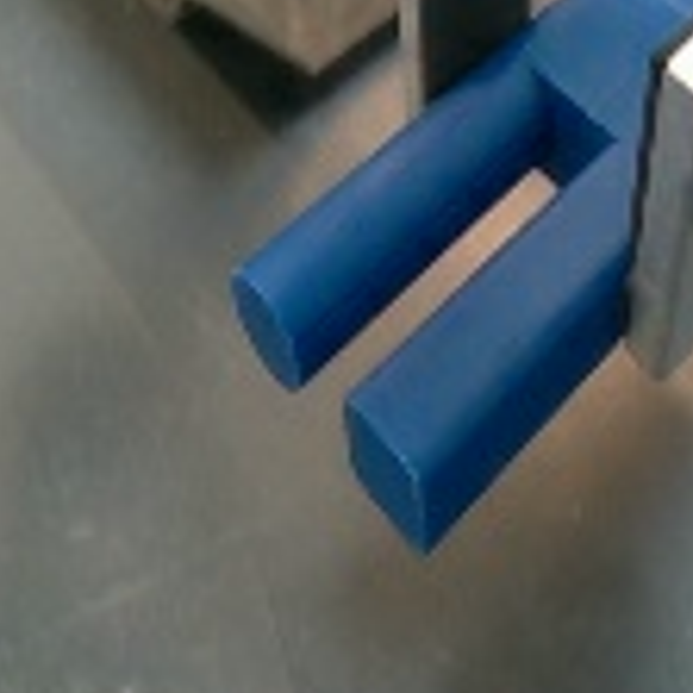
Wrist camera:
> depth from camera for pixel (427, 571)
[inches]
6.9
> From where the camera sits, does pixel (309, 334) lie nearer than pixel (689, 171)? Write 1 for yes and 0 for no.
0
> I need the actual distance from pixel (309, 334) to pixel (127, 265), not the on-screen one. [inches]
3.7
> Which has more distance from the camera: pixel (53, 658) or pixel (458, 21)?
pixel (53, 658)
